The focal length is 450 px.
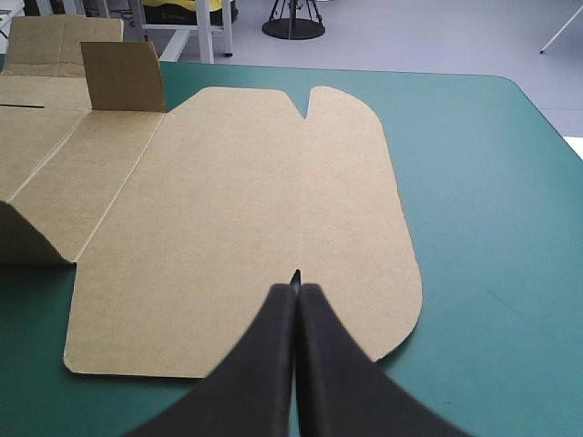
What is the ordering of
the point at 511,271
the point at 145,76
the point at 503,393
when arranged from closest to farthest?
the point at 503,393, the point at 511,271, the point at 145,76

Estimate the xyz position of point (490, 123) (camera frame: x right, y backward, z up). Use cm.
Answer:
(26.1, -59.1, 9.6)

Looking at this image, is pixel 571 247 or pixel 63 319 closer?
pixel 63 319

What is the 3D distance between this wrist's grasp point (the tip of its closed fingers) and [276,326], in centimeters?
2.9

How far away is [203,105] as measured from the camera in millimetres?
585

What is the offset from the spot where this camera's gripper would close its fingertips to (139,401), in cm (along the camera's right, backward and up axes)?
(-9.3, -15.3, -9.2)

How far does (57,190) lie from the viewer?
427 mm

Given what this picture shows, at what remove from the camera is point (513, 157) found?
1.721 feet

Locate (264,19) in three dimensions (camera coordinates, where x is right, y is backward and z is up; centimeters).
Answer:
(-19.0, -331.5, 130.3)

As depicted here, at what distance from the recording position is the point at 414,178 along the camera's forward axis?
18.89 inches

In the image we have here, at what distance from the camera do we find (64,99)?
1.881 ft

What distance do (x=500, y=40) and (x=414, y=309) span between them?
332.3cm

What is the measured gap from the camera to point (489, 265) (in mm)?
383

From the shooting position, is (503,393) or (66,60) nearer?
(503,393)

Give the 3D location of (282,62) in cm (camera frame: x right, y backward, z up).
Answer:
(-4.6, -269.5, 80.7)

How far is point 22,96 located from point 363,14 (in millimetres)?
3318

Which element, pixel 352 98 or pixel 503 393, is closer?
pixel 503 393

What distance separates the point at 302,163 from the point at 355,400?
42.7 centimetres

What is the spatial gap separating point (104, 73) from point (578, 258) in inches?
20.38

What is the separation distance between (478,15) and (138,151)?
380.1 cm

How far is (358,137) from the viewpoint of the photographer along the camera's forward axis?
1.776ft

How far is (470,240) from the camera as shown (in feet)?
1.331

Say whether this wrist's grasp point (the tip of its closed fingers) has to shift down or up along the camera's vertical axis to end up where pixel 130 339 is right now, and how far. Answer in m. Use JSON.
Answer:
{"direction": "down", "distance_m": 0.064}

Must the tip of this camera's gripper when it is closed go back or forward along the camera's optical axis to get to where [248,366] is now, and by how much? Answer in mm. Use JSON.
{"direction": "back", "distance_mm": 43}

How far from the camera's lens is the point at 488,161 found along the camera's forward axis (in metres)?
0.515

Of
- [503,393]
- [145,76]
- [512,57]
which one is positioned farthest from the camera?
[512,57]

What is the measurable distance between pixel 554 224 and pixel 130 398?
39.1 cm
